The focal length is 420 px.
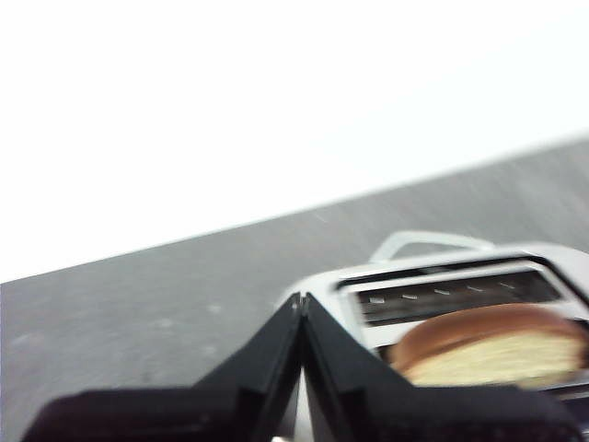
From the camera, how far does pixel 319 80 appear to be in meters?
0.663

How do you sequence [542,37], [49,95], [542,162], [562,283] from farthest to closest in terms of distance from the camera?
1. [542,162]
2. [542,37]
3. [49,95]
4. [562,283]

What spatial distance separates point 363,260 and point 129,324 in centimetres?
33.5

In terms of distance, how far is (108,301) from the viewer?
0.597m

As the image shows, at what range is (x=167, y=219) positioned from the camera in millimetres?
693

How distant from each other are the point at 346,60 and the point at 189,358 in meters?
0.491

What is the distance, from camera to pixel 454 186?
78.4cm

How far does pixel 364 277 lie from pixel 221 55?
431mm

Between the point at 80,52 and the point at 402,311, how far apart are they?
0.516 metres

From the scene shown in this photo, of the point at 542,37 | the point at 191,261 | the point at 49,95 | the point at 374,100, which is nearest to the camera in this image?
the point at 49,95

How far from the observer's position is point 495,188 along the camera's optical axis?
768 mm

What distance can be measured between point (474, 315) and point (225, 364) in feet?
0.540

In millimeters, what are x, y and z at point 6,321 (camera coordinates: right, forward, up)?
(-407, 579, -139)

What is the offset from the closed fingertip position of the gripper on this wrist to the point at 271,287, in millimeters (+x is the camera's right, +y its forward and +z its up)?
(-43, 458, -67)

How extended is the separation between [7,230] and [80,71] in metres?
0.264

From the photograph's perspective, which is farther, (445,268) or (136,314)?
(136,314)

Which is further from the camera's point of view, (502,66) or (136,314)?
(502,66)

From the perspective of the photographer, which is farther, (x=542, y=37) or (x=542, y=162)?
(x=542, y=162)

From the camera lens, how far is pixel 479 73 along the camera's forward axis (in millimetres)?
752

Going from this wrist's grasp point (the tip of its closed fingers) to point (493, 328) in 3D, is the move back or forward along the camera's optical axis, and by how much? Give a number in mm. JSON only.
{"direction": "forward", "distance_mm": 76}

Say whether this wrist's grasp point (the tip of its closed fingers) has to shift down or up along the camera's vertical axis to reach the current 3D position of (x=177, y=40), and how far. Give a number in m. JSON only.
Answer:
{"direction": "up", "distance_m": 0.273}

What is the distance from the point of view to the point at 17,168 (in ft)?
1.922

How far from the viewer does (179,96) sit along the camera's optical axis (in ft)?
1.995

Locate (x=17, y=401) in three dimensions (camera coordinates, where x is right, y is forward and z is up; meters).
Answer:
(-0.316, 0.463, -0.200)

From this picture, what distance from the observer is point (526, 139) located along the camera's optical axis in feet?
2.853

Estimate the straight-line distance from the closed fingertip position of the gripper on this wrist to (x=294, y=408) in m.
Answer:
0.031

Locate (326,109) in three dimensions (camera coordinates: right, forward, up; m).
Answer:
(0.041, 0.690, 0.186)
